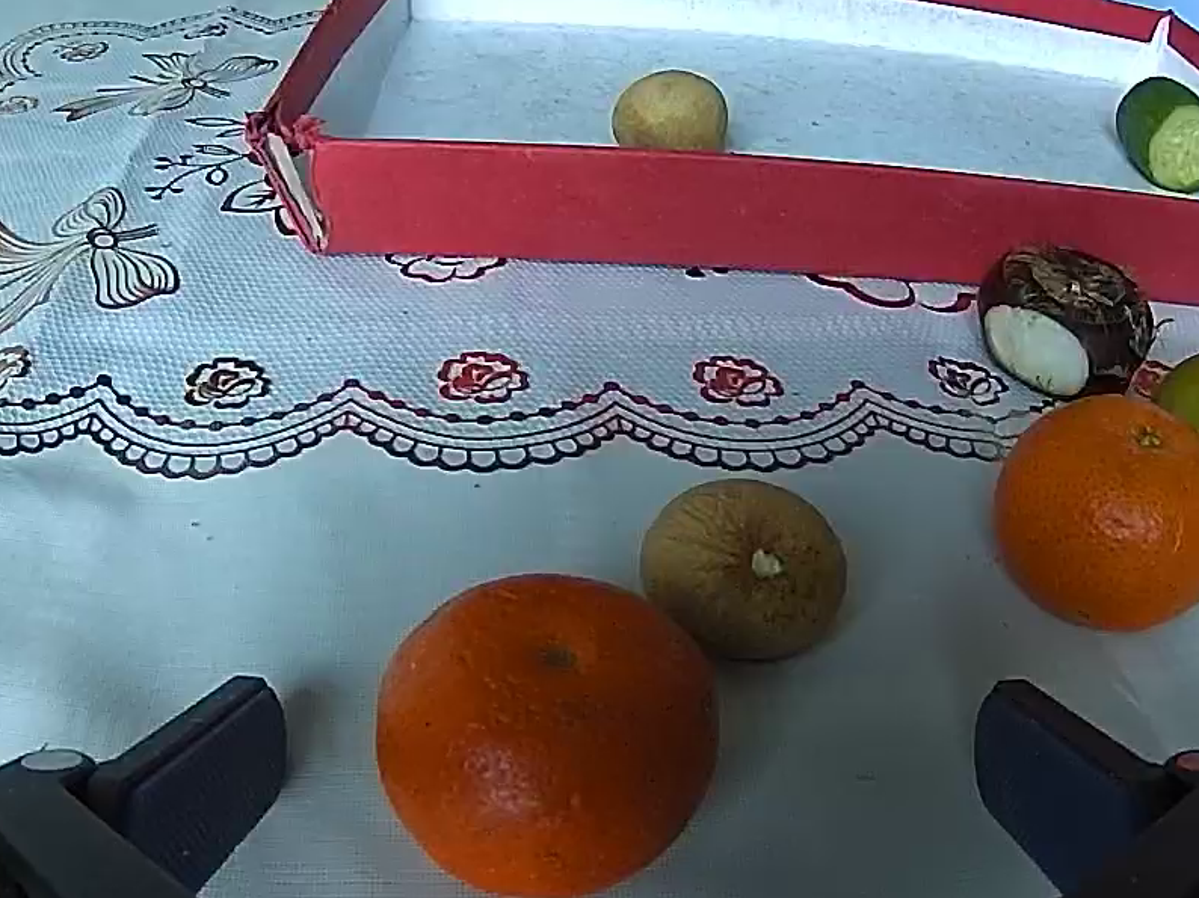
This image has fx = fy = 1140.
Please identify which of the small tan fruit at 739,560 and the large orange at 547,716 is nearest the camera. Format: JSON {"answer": "large orange"}
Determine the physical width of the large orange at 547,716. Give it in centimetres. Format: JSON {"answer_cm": 4.2}
